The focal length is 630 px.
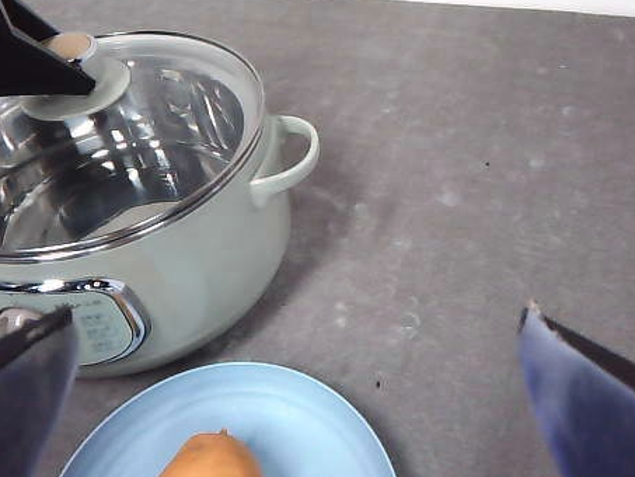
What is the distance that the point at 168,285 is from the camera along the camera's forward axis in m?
0.375

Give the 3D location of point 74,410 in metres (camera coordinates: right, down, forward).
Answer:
(-0.162, 0.115, 0.428)

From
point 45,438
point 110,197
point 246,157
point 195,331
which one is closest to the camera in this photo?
point 45,438

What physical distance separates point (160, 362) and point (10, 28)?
22.5 centimetres

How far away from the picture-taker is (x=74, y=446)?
410mm

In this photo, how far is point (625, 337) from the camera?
16.99 inches

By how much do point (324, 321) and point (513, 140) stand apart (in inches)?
10.17

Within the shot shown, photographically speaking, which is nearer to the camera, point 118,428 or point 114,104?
point 118,428

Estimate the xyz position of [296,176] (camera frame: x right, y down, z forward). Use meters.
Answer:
(-0.013, -0.039, 0.394)

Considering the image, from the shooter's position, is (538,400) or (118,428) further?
(118,428)

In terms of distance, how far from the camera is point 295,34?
755mm

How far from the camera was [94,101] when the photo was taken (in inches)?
17.01

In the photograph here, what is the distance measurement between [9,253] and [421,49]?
0.507 metres

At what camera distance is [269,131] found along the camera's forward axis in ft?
1.351

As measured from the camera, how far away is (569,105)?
60.8cm

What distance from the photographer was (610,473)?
0.105 meters

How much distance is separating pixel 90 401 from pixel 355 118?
35.8cm

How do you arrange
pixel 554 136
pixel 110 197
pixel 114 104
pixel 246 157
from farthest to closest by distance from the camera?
pixel 554 136, pixel 110 197, pixel 114 104, pixel 246 157

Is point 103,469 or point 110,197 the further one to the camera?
point 110,197

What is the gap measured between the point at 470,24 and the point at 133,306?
0.544 meters

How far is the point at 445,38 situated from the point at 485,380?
437 millimetres

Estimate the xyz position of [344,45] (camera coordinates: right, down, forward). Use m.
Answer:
(0.031, -0.225, 0.725)

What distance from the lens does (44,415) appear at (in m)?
0.115
